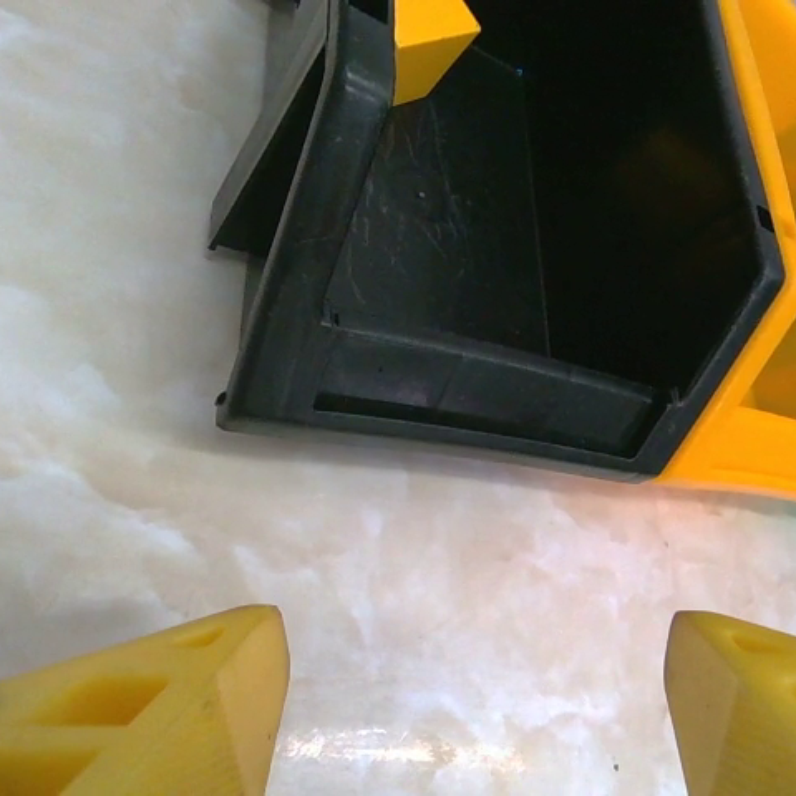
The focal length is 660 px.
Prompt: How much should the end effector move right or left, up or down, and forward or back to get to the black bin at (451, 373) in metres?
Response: Left 0.005 meters, up 0.017 meters, forward 0.059 meters

